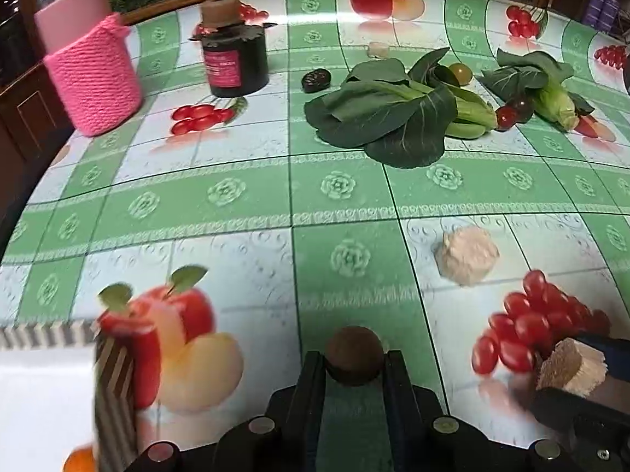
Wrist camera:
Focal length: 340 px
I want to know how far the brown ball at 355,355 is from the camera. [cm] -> 11.3 centimeters
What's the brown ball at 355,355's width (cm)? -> 2.0 centimeters
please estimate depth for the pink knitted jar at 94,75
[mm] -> 181 millimeters
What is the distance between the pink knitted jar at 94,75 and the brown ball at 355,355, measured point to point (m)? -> 0.298 meters
